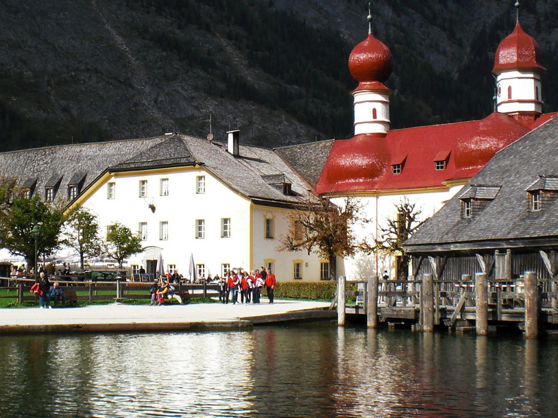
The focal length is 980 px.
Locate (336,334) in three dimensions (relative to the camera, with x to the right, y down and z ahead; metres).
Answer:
(1.92, 4.18, 32.56)

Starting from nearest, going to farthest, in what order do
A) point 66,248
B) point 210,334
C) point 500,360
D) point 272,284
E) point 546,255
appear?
point 500,360
point 210,334
point 546,255
point 272,284
point 66,248

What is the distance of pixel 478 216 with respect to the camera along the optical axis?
45.6 meters

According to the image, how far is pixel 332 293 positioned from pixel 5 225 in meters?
21.8

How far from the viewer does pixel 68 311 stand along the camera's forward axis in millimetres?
38186

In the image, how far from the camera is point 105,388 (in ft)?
58.6

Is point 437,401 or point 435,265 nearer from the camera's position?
point 437,401

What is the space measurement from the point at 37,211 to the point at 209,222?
46.0 feet

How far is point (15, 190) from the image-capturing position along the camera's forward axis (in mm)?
75845

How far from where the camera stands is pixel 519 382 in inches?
762

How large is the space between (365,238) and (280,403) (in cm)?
5470

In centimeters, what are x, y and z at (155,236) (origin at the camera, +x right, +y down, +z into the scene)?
(-881, 194, 6989)

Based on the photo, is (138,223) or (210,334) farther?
(138,223)

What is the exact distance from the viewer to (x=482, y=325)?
31852 millimetres

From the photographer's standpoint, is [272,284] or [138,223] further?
[138,223]

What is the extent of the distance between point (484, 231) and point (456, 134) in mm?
29214

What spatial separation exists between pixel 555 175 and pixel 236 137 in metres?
35.7

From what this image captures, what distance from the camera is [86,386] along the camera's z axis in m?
18.0

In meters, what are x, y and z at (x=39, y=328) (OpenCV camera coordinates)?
(-7.17, 3.58, 29.12)

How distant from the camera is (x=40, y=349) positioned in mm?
25024

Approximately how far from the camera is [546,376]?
20.3m

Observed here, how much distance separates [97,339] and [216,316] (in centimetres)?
772

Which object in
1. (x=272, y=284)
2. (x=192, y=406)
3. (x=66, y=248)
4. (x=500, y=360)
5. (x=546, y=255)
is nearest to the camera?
(x=192, y=406)
